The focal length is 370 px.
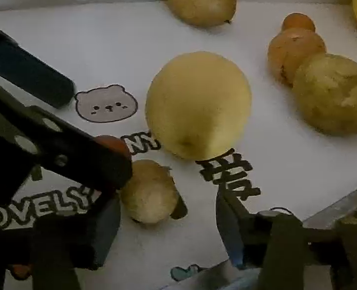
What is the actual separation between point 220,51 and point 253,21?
80mm

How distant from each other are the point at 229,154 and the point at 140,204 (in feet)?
0.245

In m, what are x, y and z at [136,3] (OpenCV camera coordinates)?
(-0.039, -0.129, 0.319)

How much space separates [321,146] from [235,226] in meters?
0.154

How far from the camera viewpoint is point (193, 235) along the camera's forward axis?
17.3 cm

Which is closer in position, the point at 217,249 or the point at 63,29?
the point at 217,249

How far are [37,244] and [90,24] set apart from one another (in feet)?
0.778

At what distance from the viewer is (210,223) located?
0.180 m

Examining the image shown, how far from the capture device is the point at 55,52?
0.248 m

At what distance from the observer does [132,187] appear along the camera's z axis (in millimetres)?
162

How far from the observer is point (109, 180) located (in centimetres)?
13.5

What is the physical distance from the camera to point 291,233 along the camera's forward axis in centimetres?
8.9

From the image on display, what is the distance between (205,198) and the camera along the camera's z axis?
19.0cm

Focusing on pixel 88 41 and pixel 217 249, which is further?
pixel 88 41

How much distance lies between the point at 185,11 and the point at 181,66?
0.128m

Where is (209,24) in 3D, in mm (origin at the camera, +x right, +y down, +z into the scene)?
(27, -101, 301)

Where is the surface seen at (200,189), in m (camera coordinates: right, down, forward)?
(0.012, 0.023, 0.193)

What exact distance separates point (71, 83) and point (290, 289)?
185 mm

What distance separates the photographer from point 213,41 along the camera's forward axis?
0.299 metres

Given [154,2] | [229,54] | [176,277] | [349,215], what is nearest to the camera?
[176,277]

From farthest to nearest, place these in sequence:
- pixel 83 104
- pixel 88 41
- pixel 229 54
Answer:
1. pixel 229 54
2. pixel 88 41
3. pixel 83 104

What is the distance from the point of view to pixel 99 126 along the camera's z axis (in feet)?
0.685

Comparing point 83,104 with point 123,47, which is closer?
point 83,104
